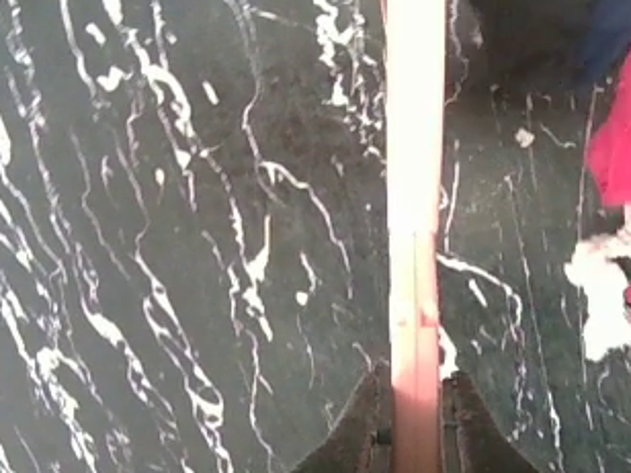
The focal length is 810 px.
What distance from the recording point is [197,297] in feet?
1.337

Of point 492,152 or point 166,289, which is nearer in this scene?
point 492,152

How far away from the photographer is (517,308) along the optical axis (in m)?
0.291

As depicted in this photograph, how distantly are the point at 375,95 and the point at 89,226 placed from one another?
0.678 feet

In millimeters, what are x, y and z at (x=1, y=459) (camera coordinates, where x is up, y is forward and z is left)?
(-171, 637, 237)

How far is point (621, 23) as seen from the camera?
0.220m

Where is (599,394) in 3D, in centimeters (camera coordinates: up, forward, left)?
(-5.8, 28.1, -10.4)

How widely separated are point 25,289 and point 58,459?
0.139 metres

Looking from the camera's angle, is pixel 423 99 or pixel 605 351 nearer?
pixel 423 99

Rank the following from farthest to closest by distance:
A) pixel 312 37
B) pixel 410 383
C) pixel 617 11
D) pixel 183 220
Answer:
pixel 183 220 > pixel 312 37 > pixel 617 11 > pixel 410 383

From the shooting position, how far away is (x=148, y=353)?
1.491 ft

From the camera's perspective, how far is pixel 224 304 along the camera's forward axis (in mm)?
397

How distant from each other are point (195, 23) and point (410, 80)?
0.225 metres

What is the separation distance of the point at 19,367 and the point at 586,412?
0.399 metres

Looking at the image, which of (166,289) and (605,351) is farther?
(166,289)

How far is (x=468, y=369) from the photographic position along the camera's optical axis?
1.037ft

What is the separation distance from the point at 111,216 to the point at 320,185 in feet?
0.470

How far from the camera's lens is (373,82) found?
11.62 inches

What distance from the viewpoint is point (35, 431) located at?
579mm

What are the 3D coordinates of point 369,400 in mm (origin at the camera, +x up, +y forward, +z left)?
(-26, 127, -9)

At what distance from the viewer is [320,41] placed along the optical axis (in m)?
0.303

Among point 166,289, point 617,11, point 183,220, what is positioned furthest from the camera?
point 166,289

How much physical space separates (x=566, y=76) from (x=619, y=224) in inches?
2.00
